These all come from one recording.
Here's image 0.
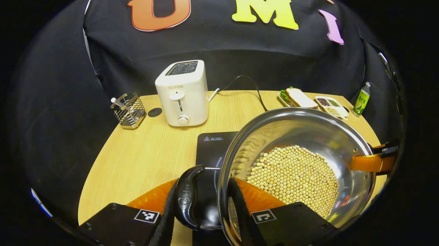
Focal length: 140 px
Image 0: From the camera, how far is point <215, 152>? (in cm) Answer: Somewhere near 24.3 centimeters.
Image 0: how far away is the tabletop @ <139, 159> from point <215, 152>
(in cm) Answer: Around 18.8 centimeters.
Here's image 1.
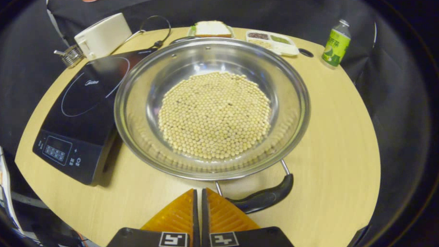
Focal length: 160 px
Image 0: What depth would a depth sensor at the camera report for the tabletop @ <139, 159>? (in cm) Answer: It's roughly 26.8 centimeters from the lens.
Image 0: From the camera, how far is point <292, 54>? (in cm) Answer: It's about 49.7 centimeters away.
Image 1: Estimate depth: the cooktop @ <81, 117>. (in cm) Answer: Maybe 19.2 centimeters.
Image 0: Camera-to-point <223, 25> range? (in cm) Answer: The camera is 40.7 centimeters from point <223, 25>.
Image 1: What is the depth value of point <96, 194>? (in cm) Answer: I'd estimate 16.7 centimeters.
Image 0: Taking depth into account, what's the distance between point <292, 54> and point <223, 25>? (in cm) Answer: Roughly 34.8 centimeters in a straight line.
